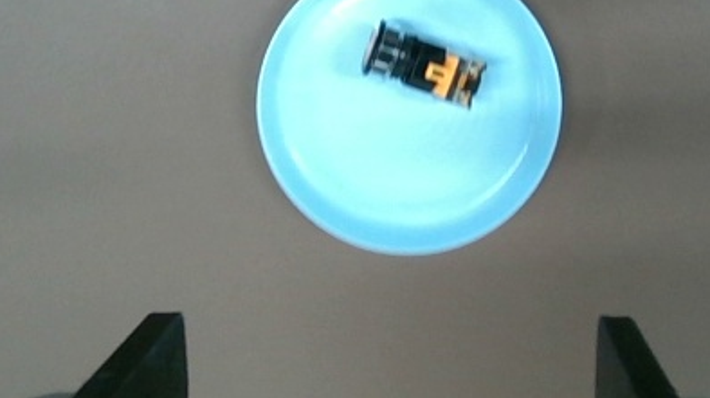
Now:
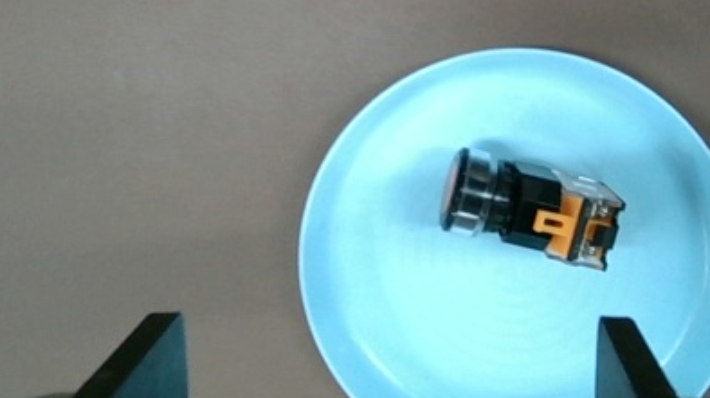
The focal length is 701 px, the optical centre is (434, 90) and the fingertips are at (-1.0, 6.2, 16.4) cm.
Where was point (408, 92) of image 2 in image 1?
out of view
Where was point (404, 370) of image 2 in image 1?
[329, 181]
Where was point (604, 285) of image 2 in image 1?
[470, 121]
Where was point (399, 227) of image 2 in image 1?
[331, 73]
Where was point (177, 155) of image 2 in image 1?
[166, 13]
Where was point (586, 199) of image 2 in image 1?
[461, 59]
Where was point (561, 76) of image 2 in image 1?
out of view
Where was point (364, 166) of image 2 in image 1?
[309, 29]
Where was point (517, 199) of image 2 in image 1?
[415, 57]
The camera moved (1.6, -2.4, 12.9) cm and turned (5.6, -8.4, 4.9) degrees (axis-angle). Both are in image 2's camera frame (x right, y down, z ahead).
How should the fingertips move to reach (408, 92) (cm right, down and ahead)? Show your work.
Match in image 1: out of view, so can't triangulate
Depth ≈ 29.4 cm
Right of the camera = (x - centre x) · depth / focal length = (408 - 434) · 29.4 / 701 = -1.1 cm
Down from the camera = (y - centre y) · depth / focal length = (92 - 90) · 29.4 / 701 = 0.1 cm
Offset = (right, down, depth) - fingertips = (-1.1, 0.1, 29.4) - (-1.0, 6.2, 16.4) = (-0.1, -6.1, 13.0) cm
Would the fingertips close on that exact spot? no
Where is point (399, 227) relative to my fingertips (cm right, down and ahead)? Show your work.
Match in image 1: (331, 73)
Lens distortion: small
Without the rotation = (331, 73) rotated by (-5.6, 8.4, -4.9) degrees = (436, 146)
Disparity in y = 146 - 227 = -81 px
Pixels from centre = 146 - 90 = 56 px
Depth = (focal length · move down - pixels from centre · move ahead) / disparity = (701 · (-2.4) - 56 · 12.9) / (-81) = (-1682.4 - 722.4) / (-81) = -2404.8 / (-81) = 29.7 cm
Right of the camera = (x - centre x) · depth / focal length = (399 - 434) · 29.7 / 701 = -1.5 cm
Down from the camera = (y - centre y) · depth / focal length = (227 - 90) · 29.7 / 701 = 5.8 cm
Offset = (right, down, depth) - fingertips = (-1.5, 5.8, 29.7) - (-1.0, 6.2, 16.4) = (-0.5, -0.4, 13.3) cm
Would the fingertips close on that exact spot? no
